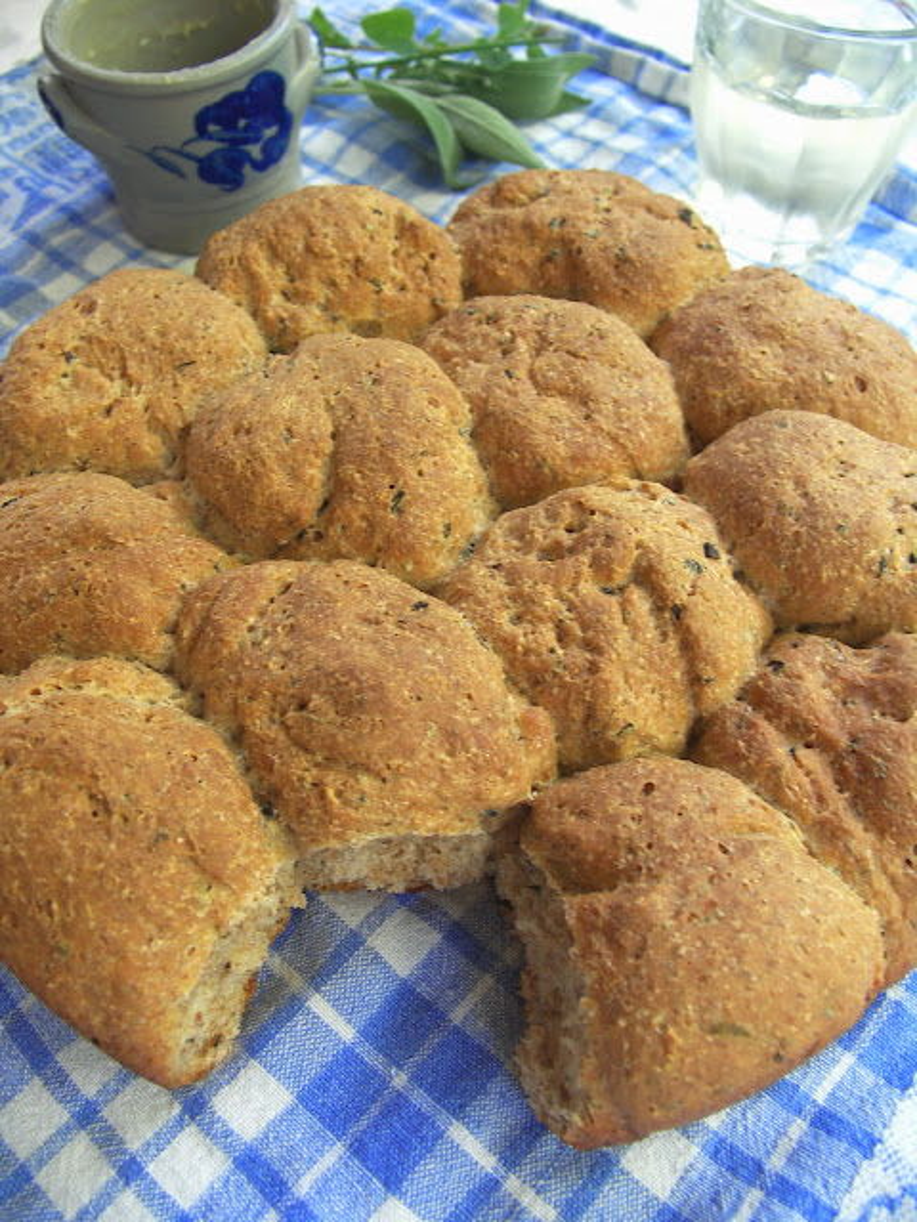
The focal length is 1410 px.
The estimated depth of the herb stem at [421, 54] from the camera is 445 millimetres.
Checking the round bread roll at [673, 949] against the green herb leaf at [533, 84], the farther from the camera turns out to be the green herb leaf.
Looking through the camera, point [532, 205] is about 347 millimetres away.
In the comparison between point [289, 251] and point [10, 823], the closer to the camera is point [10, 823].
The estimated depth of point [746, 92] from the camera is 397 millimetres.
